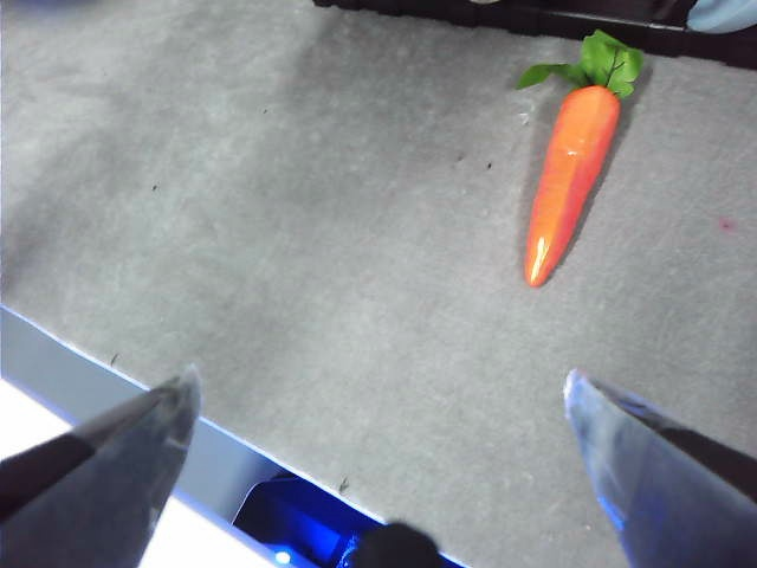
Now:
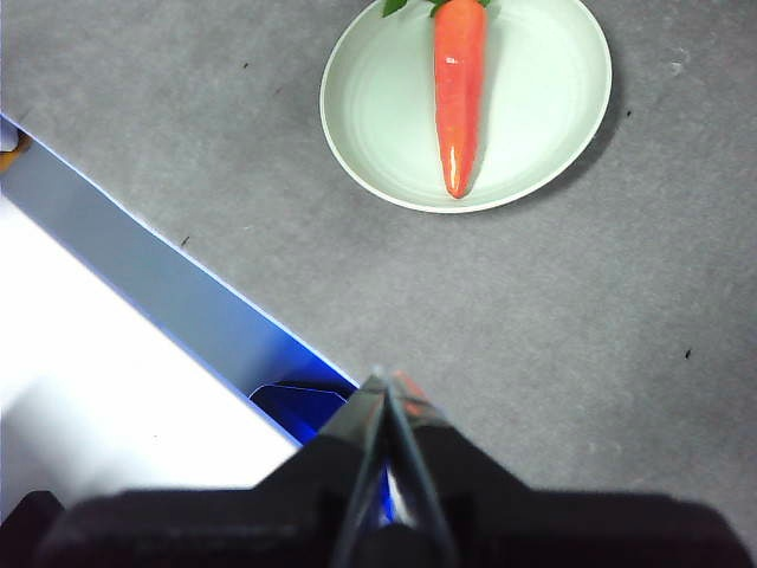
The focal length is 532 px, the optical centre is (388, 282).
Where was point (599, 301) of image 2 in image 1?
[488, 340]
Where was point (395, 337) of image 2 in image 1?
[313, 412]
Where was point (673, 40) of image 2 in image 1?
[515, 98]
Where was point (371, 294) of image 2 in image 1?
[287, 374]
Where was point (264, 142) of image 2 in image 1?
[177, 254]
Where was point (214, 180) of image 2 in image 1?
[136, 297]
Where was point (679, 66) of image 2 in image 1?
[523, 119]
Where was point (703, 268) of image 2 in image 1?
[572, 292]
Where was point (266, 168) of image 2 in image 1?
[181, 277]
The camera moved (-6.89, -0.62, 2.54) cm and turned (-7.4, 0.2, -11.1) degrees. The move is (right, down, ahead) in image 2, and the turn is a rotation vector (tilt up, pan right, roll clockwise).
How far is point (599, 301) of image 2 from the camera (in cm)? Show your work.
In image 1: (488, 340)
Lens distortion: small
Without the rotation = (488, 340) rotated by (7.4, -0.2, 11.1) degrees = (479, 289)
Disparity in x = 479 − 599 = -120 px
Pixels from centre = 479 − 388 = 91 px
Depth = (focal length × move right − pixels from centre × move ahead) / disparity = (532 × (-6.89) − 91 × 2.54) / (-120) = (-3665.48 − 231.14) / (-120) = -3896.62 / (-120) = 32.5 cm
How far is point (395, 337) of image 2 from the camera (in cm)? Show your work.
In image 1: (313, 412)
Lens distortion: small
Without the rotation = (313, 412) rotated by (7.4, -0.2, 11.1) degrees = (296, 325)
Disparity in x = 296 − 395 = -99 px
Pixels from centre = 296 − 388 = -92 px
Depth = (focal length × move right − pixels from centre × move ahead) / disparity = (532 × (-6.89) − (-92) × 2.54) / (-99) = (-3665.48 − (-233.68)) / (-99) = -3431.8 / (-99) = 34.7 cm
